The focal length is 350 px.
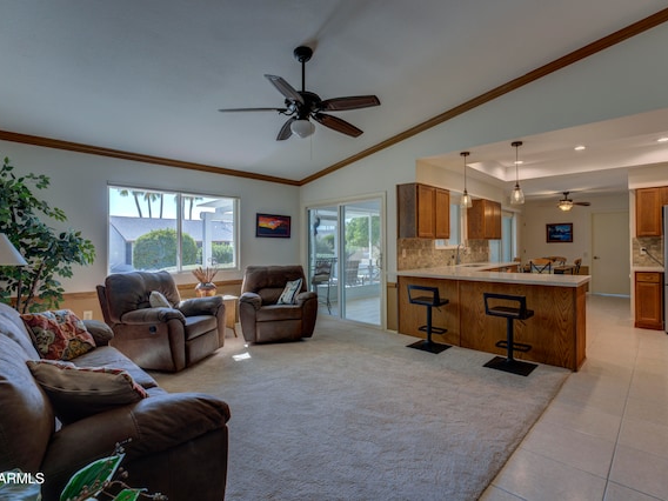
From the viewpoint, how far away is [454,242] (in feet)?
20.4

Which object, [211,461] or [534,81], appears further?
[534,81]

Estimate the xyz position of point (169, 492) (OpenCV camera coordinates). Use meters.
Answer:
(-0.64, 0.94, 1.35)

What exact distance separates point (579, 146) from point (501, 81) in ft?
5.73

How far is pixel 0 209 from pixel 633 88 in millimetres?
5922

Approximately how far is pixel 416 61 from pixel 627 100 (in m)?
2.00

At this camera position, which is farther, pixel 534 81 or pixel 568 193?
pixel 568 193

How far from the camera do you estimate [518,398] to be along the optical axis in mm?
2868

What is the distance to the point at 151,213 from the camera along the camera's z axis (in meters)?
4.91

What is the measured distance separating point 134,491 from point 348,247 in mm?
5277

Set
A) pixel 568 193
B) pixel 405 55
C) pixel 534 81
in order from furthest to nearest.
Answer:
pixel 568 193 > pixel 534 81 > pixel 405 55

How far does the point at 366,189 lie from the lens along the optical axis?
5468 mm

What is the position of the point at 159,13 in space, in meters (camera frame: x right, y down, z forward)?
(-1.21, -1.64, 2.41)

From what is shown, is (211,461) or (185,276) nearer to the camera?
(211,461)

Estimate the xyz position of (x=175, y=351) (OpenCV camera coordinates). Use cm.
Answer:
(-157, 100, 346)

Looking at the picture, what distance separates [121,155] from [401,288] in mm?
4187

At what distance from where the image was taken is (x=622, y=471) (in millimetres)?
1946

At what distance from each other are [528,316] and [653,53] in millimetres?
2642

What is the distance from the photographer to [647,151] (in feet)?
16.4

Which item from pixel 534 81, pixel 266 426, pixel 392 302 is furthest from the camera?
pixel 392 302

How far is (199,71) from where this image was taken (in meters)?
3.08

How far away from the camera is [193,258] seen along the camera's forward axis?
5.34 metres

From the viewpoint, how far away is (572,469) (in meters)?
1.97
